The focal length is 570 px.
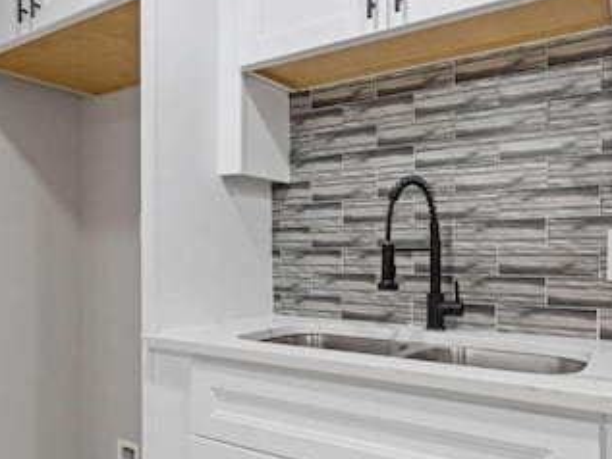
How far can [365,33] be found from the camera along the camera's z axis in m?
1.53

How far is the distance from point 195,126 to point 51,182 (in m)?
1.08

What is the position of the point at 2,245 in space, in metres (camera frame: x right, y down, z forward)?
(-1.24, 0.06, 2.17)

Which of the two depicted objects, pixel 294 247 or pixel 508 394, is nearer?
pixel 508 394

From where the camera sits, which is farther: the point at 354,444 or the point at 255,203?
the point at 255,203

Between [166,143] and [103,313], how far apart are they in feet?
3.94

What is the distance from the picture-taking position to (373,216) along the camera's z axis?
187cm

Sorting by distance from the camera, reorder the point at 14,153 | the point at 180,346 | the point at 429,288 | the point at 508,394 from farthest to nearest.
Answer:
1. the point at 14,153
2. the point at 429,288
3. the point at 180,346
4. the point at 508,394

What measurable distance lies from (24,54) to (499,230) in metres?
1.70

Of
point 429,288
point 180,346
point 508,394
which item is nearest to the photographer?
point 508,394

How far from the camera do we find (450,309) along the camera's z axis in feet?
5.40

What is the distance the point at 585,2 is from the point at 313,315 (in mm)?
1121

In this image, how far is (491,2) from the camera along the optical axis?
140cm

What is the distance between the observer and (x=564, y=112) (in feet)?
5.32

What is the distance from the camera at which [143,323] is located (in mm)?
1522

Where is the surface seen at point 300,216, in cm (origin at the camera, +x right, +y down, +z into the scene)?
(-3, -4, 199)

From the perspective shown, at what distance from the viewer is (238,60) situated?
5.66 ft

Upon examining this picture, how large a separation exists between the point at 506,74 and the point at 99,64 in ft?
4.63

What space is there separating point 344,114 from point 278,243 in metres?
0.48

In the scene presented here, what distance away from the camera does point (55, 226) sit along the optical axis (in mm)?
2398

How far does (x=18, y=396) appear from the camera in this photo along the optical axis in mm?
2212

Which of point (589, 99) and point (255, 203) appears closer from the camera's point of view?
point (589, 99)

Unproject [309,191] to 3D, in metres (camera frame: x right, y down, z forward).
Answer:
(0.00, -0.12, 1.97)
